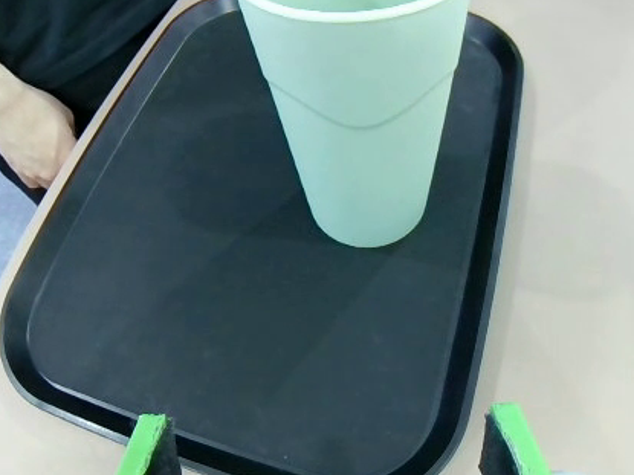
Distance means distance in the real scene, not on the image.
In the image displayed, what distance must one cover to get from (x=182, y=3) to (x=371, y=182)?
30.0 cm

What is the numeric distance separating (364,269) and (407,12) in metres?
0.160

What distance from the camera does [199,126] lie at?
1.172 feet

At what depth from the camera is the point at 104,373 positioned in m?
0.277

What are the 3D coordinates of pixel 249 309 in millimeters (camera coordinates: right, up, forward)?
(-35, -38, 288)

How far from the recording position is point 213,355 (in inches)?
10.90

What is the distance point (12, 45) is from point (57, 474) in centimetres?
37.1

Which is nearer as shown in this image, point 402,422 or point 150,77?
point 402,422

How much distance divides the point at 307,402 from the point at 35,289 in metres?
0.180

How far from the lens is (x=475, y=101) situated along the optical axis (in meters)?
0.345

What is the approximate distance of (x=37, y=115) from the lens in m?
0.465

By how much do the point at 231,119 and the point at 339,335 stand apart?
165mm

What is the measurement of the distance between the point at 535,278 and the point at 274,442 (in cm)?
16.1

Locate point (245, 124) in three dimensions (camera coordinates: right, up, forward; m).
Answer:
(-0.047, 0.074, 0.353)

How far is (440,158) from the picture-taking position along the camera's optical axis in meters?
0.324

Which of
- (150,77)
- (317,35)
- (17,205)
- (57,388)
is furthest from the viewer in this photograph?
(17,205)

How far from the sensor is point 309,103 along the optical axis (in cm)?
20.0

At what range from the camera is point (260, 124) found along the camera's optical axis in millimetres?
352

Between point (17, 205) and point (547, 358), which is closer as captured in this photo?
point (547, 358)

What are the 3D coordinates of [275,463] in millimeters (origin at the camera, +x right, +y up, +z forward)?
(-20, -106, 246)

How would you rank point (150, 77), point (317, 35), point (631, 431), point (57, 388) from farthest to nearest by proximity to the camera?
1. point (150, 77)
2. point (57, 388)
3. point (631, 431)
4. point (317, 35)

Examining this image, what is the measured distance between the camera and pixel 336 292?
0.944 ft

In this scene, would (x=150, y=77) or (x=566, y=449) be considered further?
(x=150, y=77)
